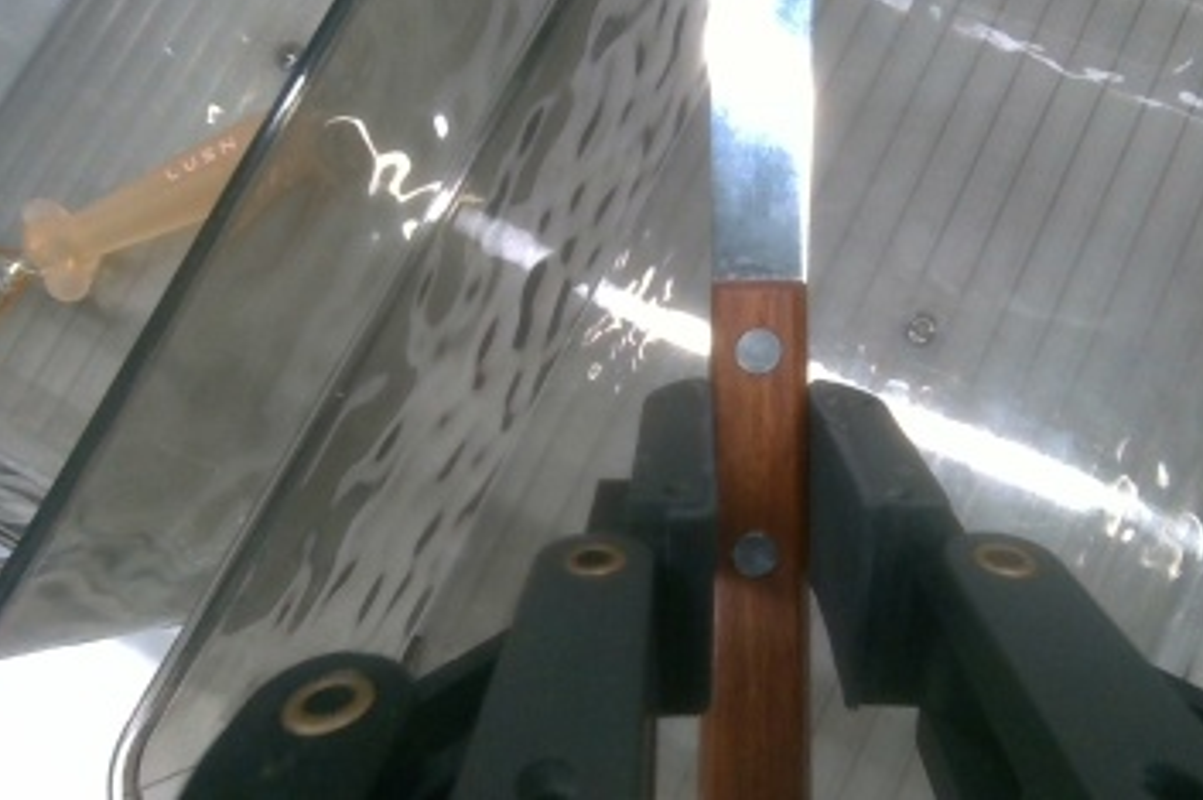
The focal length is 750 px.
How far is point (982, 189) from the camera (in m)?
0.177
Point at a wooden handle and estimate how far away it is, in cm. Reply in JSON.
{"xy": [757, 723], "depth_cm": 8.7}
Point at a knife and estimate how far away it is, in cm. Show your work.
Location: (757, 32)
Endpoints: (717, 389), (806, 389)
Size in the image = 806 - 717 = 89 px
Actual size ~ 1.0 cm
Depth = focal length * actual size / size in the image = 750 * 1.0 / 89 = 8.4 cm
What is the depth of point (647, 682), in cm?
5.6
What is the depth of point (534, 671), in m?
0.055
